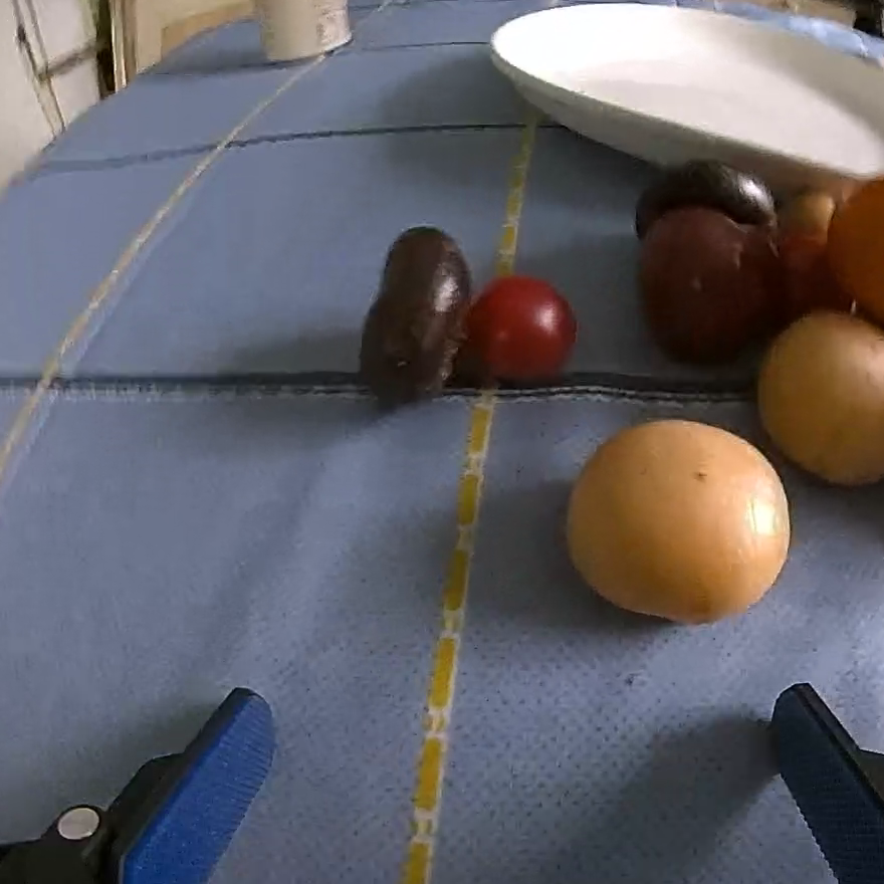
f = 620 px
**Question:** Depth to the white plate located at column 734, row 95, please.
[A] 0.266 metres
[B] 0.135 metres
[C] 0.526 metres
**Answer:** A

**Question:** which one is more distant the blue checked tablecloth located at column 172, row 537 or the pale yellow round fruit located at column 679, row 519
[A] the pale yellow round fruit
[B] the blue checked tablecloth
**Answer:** B

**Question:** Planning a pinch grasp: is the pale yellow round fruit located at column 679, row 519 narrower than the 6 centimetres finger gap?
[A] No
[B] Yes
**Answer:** B

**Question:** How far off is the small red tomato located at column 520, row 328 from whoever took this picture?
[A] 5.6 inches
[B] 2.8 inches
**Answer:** A

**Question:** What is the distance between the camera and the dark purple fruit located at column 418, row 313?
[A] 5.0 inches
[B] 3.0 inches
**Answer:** A

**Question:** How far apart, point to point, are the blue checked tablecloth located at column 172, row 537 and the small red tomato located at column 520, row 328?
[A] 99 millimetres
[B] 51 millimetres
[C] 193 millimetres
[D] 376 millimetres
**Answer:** A

